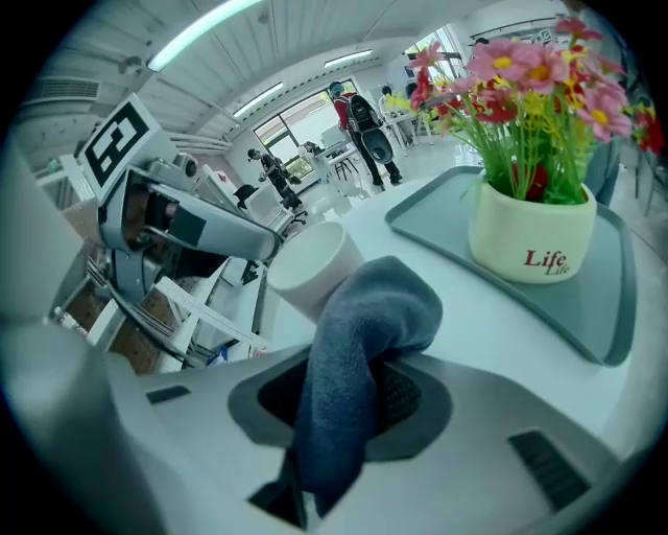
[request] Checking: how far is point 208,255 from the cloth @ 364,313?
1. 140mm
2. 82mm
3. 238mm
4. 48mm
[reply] 1
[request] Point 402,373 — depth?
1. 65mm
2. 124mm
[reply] 1
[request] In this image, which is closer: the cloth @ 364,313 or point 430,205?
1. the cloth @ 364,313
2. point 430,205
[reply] 1
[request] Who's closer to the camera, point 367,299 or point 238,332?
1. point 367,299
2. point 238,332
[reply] 1
